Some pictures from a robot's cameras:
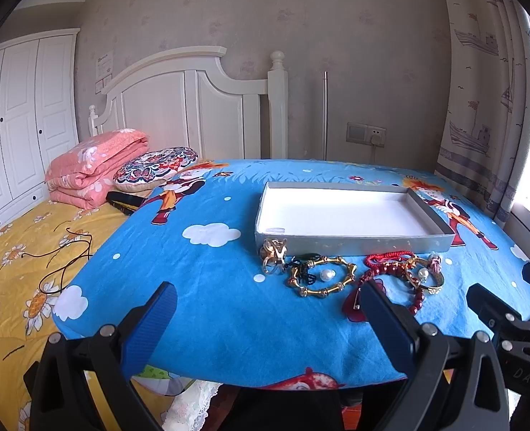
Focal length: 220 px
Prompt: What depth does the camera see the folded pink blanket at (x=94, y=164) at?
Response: 79.6 centimeters

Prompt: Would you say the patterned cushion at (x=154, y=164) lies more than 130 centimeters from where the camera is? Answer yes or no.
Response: no

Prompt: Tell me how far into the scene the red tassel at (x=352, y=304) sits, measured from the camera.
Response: 19.7 centimeters

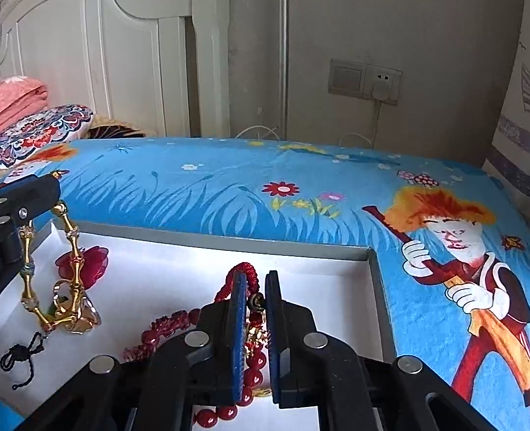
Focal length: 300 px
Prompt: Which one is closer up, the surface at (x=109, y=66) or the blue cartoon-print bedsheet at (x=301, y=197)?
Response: the blue cartoon-print bedsheet at (x=301, y=197)

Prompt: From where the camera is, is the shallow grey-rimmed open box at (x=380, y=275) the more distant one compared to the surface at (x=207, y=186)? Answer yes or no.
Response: no

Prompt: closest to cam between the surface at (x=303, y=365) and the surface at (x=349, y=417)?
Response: the surface at (x=349, y=417)

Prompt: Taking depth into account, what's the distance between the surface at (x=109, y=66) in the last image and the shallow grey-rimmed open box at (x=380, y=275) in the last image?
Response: 99.2 centimeters

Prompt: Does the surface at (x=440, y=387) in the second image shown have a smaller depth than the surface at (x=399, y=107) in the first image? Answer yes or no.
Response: yes

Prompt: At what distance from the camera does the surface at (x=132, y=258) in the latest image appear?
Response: 23.8 centimeters

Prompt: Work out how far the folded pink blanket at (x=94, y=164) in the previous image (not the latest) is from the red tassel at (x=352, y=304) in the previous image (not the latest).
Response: 112.6 centimeters

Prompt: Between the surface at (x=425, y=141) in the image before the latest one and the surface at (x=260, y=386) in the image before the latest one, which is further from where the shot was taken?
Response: the surface at (x=425, y=141) in the image before the latest one

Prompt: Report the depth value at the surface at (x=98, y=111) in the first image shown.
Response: 125.1 centimeters

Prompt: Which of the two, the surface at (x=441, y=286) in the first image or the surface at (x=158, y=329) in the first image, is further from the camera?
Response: the surface at (x=441, y=286) in the first image

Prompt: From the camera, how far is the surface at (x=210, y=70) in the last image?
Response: 69.8 centimeters

